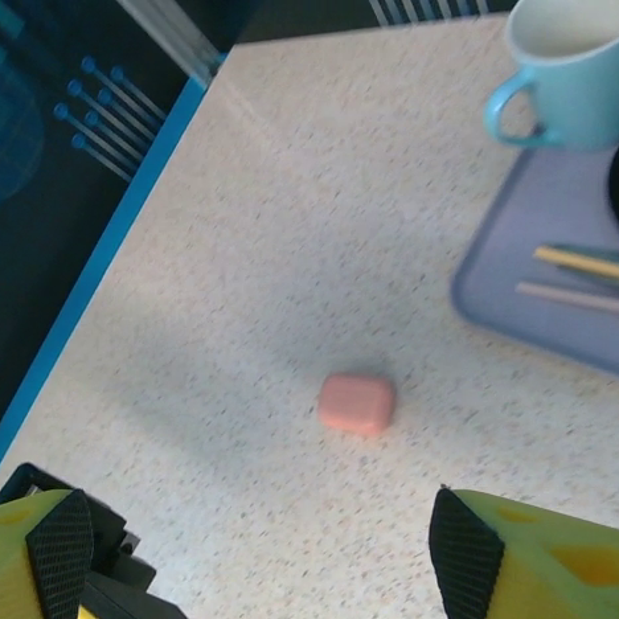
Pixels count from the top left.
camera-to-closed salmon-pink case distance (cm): 38.9
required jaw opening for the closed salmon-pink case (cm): 5.9
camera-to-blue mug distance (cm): 29.2
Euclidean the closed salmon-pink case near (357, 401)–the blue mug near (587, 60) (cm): 25.6
